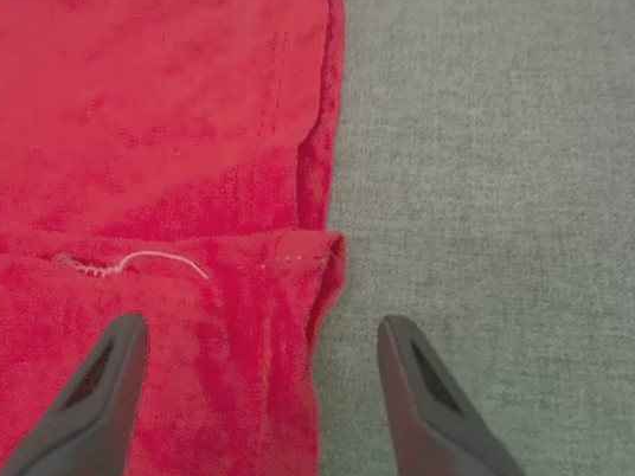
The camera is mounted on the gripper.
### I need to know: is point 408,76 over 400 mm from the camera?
no

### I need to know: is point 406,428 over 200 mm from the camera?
no

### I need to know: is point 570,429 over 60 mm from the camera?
yes

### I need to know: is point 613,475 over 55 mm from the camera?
yes

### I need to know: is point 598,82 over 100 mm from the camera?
yes

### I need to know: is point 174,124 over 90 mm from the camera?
yes

